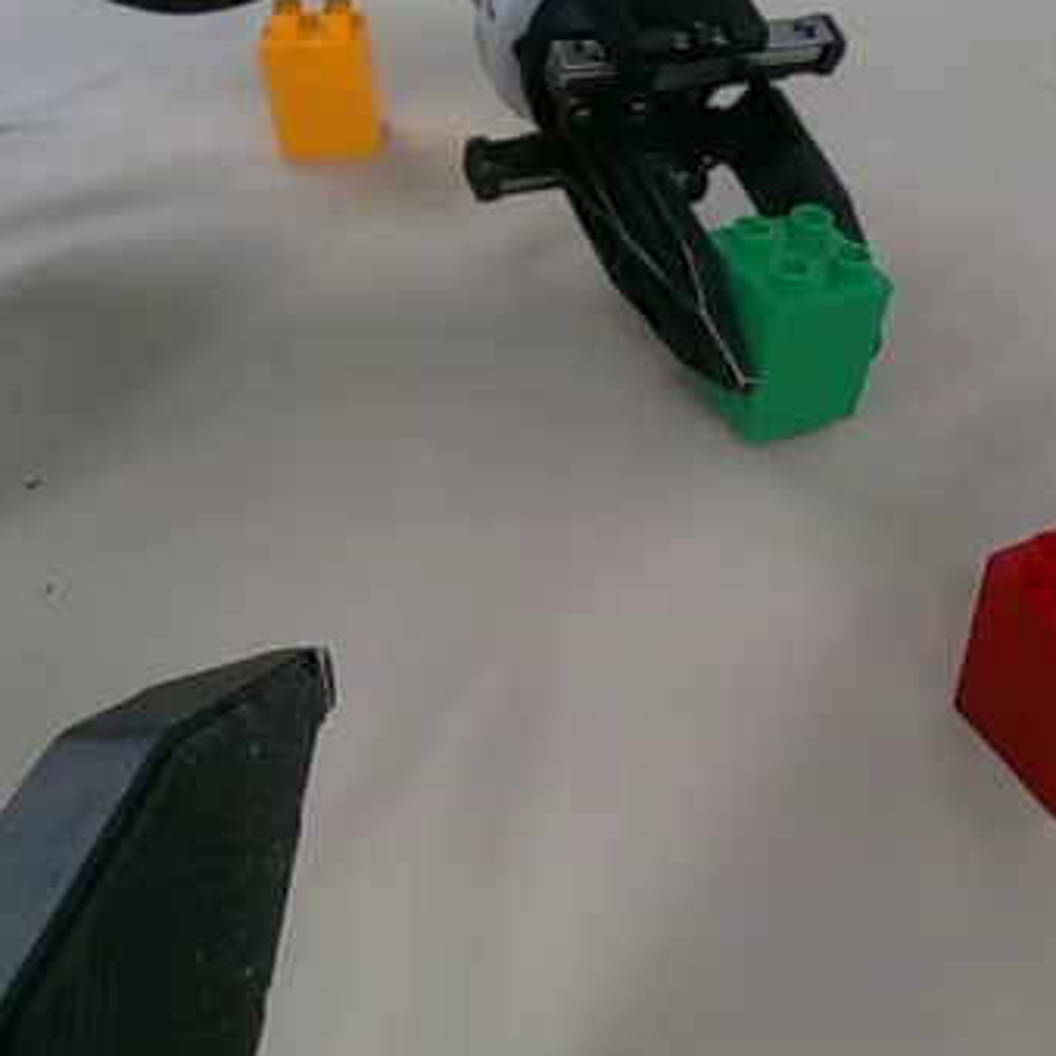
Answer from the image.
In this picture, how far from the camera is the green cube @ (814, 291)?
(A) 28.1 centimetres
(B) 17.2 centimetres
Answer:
(A) 28.1 centimetres
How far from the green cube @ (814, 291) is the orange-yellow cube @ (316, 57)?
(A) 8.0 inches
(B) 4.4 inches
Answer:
(A) 8.0 inches
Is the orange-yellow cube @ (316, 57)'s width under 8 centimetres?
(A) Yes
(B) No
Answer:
(A) Yes
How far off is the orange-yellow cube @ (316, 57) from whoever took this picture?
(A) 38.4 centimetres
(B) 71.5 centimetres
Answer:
(A) 38.4 centimetres
